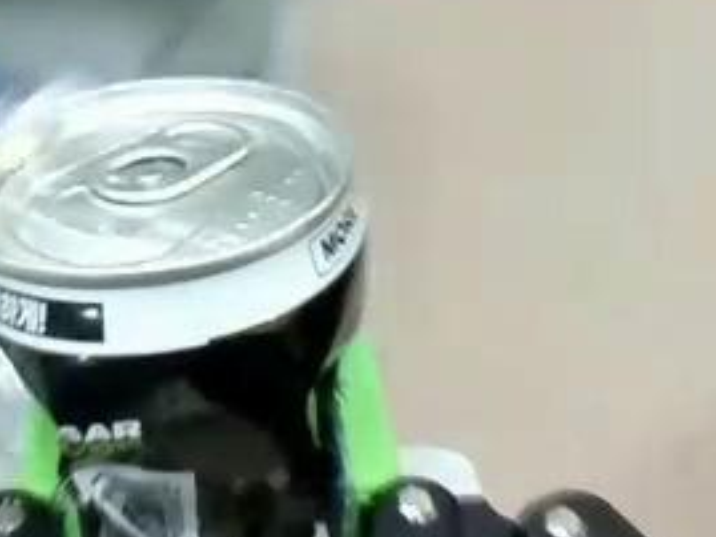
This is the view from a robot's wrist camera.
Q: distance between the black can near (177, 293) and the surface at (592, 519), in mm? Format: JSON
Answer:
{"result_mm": 52}
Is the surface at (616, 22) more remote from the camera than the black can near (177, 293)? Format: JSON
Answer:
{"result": true}
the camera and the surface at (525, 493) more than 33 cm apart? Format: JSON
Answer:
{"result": true}
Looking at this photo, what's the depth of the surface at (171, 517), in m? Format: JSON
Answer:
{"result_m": 0.116}
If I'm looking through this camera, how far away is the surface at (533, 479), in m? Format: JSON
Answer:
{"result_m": 0.428}
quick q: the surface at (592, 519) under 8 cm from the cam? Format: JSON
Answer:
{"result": false}
